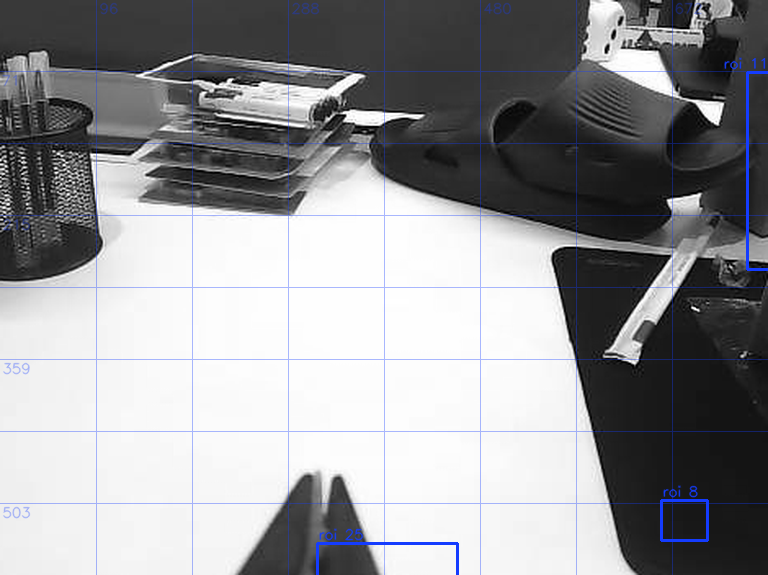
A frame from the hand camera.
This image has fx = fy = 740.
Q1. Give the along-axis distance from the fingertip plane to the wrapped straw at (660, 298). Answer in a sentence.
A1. In the gripper's forward direction, the gap from the tips to the wrapped straw at (660, 298) measures 31.4 cm.

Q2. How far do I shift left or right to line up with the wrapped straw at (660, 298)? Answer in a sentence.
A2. The arm's lateral step to align the jaws with the wrapped straw at (660, 298) is 17.3 cm to the right.

